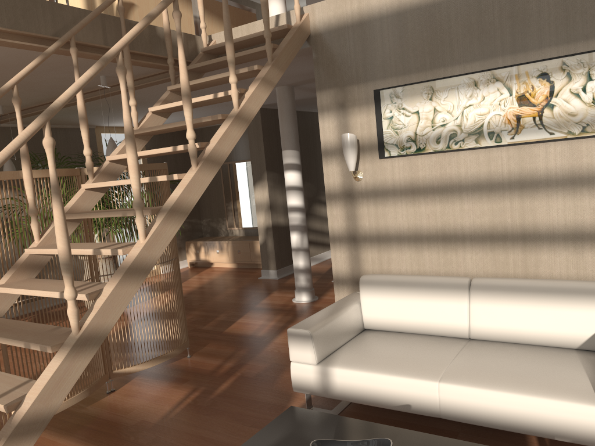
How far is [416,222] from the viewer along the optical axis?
3.65m

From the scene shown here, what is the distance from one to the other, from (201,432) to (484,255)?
211cm

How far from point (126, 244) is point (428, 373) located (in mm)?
1695

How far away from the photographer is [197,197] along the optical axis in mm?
2831

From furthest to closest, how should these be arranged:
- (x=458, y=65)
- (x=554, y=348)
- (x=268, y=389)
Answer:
1. (x=268, y=389)
2. (x=458, y=65)
3. (x=554, y=348)

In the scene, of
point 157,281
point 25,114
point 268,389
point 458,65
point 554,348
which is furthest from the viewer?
point 157,281

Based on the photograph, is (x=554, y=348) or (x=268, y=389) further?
(x=268, y=389)

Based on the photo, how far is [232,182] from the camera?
879 centimetres

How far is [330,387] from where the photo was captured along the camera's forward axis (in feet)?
9.46

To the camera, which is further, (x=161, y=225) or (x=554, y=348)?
(x=554, y=348)

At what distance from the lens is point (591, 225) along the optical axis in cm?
306

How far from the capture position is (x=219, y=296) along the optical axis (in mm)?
6494

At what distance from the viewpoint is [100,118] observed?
6.71 metres

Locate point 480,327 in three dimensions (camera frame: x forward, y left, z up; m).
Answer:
(2.99, -1.07, -0.61)

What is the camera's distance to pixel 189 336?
4947 mm

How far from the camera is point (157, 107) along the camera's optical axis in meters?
3.70

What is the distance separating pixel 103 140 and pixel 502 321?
21.2 ft

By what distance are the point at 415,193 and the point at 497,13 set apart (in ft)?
4.06

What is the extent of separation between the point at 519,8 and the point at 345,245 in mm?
1968

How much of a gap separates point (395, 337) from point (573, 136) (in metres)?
1.60

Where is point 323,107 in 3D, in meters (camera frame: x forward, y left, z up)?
(3.92, -0.20, 0.88)

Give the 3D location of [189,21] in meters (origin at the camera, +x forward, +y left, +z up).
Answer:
(5.75, 1.20, 2.25)

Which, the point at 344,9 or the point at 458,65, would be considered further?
the point at 344,9
